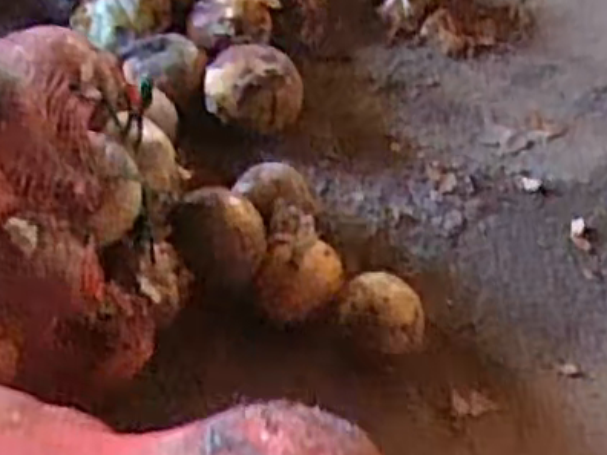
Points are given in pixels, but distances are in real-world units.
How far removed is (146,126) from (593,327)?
0.426m

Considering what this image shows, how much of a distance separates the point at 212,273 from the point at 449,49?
46.4 cm

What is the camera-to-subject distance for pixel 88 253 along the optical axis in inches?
27.43

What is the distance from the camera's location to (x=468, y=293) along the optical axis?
897 mm

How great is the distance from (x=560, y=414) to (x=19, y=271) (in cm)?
45.0

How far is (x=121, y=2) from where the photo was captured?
1.062 metres

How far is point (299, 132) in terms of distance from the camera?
1006 mm

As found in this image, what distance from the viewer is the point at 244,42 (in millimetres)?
1075

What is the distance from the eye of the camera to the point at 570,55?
3.757ft

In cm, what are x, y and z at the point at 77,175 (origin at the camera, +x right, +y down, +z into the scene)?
(-15.9, -3.7, 71.3)

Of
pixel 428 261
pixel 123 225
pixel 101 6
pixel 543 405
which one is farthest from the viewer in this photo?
pixel 101 6

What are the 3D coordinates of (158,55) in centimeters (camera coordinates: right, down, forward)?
(-14.5, -17.2, 101.2)

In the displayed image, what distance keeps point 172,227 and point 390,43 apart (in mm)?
466

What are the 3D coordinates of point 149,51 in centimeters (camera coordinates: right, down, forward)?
(-15.6, -17.9, 102.6)

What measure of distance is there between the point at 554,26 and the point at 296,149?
0.376 m

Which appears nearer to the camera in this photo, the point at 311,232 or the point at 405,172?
the point at 311,232

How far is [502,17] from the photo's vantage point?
1192mm

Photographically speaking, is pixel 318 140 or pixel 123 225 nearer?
pixel 123 225

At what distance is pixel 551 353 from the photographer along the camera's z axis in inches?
34.21

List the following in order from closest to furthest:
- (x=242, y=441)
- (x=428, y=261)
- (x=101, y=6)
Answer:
(x=242, y=441) < (x=428, y=261) < (x=101, y=6)

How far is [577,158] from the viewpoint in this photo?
1027mm

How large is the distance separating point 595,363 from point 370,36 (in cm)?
48.1

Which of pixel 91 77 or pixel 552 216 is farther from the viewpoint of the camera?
pixel 552 216
